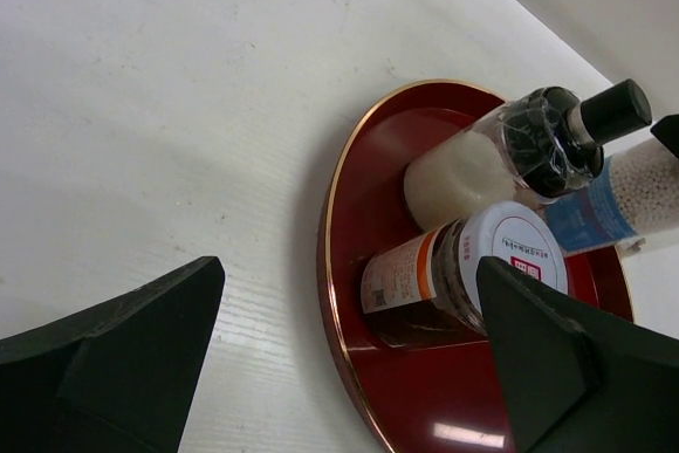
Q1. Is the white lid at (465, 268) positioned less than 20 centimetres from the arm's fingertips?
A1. yes

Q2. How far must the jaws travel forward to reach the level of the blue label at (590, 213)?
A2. Ignoring sideways offset, the blue label at (590, 213) is ahead of the fingertips along the gripper's axis by 10.9 centimetres.

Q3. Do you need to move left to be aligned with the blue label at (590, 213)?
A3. no

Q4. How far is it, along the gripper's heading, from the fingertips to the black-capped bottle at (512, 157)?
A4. Along the gripper's pointing direction, the black-capped bottle at (512, 157) lies ahead of the fingertips by 9.2 centimetres.

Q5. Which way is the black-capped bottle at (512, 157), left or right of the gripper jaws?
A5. The side of the gripper that the black-capped bottle at (512, 157) is on is the right.

